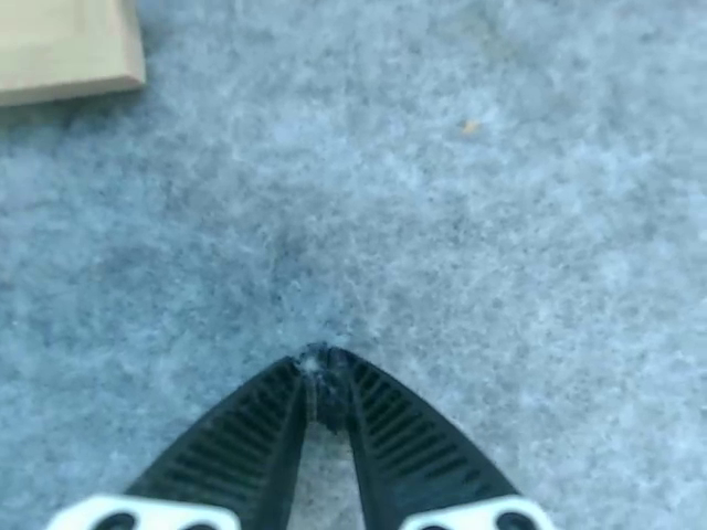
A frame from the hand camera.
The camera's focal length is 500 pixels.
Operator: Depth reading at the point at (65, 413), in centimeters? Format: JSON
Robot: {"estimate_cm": 12.2}
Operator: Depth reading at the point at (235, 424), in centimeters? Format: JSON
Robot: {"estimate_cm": 9.4}
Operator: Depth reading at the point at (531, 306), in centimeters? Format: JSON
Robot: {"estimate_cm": 11.7}
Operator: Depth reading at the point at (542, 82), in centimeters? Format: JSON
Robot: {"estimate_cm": 11.3}
